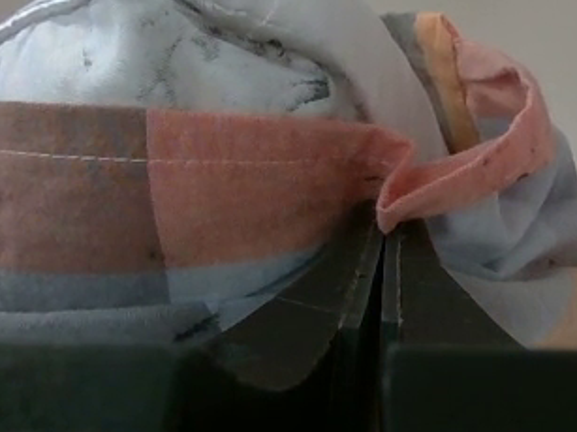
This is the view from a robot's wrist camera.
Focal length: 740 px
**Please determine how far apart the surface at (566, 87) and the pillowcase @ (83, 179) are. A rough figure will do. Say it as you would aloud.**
Sixty-three centimetres

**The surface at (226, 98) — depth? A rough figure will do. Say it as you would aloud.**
Fourteen centimetres

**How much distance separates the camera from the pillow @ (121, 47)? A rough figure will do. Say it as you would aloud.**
Fourteen centimetres

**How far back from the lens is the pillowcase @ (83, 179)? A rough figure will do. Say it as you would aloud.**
Fourteen centimetres

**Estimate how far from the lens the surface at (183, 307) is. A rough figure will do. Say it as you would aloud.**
Fourteen centimetres

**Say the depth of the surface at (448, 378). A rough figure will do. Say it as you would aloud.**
Three centimetres

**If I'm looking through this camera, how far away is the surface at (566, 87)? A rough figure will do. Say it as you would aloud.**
Sixty-eight centimetres

